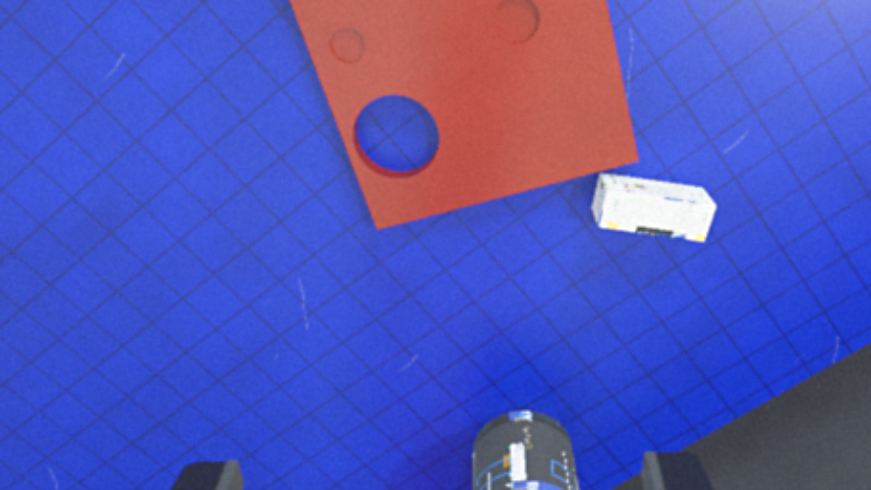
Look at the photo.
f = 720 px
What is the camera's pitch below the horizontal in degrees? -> 64
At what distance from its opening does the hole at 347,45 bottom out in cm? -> 0.3
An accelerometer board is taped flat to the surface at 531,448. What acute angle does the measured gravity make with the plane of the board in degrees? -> 0
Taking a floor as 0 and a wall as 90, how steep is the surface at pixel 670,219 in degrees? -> 0
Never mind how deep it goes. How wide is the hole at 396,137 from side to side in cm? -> 5.2
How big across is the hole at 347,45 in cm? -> 2.0
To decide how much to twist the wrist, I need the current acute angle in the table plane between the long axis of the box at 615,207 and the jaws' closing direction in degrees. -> 10
